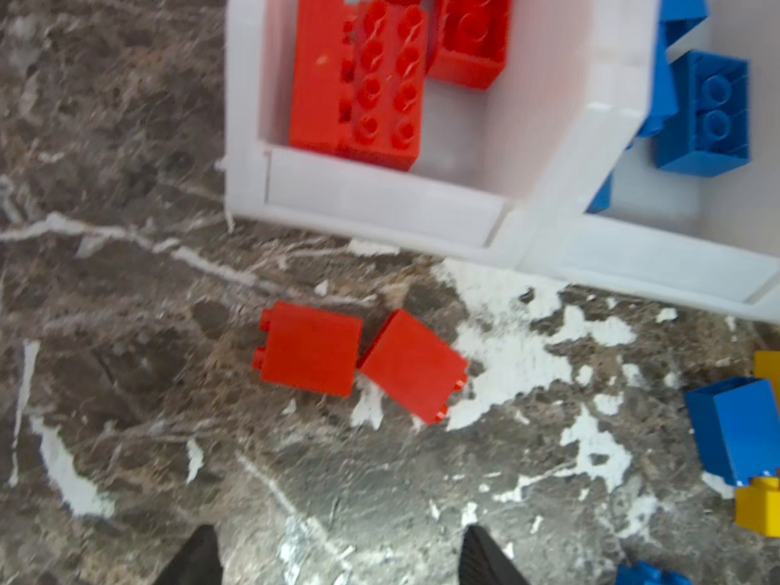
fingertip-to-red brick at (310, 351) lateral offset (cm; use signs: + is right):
-1
